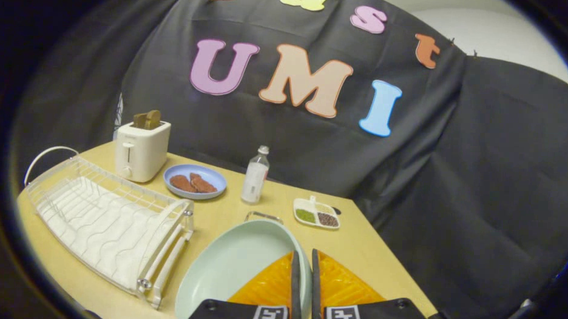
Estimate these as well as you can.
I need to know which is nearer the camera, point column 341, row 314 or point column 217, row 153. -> Point column 341, row 314
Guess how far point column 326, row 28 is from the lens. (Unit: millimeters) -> Roughly 759 mm
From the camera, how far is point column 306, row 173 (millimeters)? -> Roughly 904 mm
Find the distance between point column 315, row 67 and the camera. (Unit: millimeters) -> Roughly 803 mm
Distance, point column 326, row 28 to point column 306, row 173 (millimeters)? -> Roughly 842 mm
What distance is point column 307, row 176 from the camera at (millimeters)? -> Roughly 908 mm
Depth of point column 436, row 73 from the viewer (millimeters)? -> Roughly 826 mm
